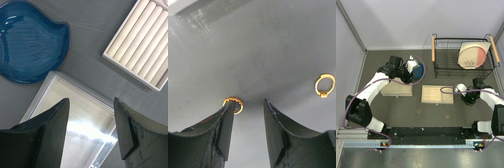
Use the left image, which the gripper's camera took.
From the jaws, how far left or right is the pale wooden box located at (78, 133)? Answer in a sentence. Laterally, the pale wooden box located at (78, 133) lies away from the gripper tips by 0.023m left.
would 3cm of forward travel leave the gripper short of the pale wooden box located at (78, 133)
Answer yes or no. No
